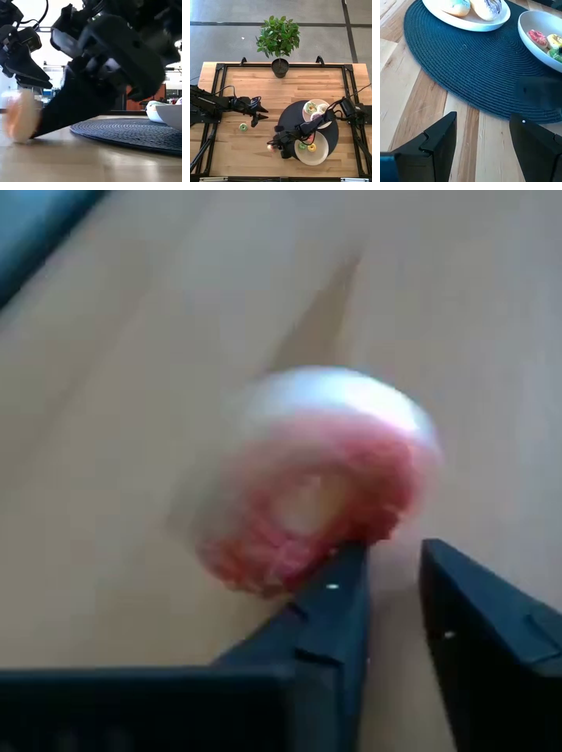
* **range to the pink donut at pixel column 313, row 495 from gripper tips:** 2.8 cm
